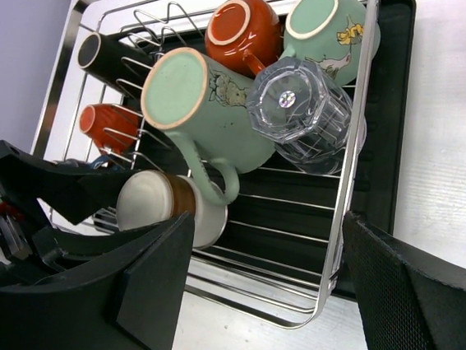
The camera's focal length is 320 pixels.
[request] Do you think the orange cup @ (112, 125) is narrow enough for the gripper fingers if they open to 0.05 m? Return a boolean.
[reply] False
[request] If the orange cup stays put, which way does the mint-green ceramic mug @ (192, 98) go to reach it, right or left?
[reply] left
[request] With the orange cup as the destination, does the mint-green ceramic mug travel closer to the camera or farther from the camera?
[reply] farther
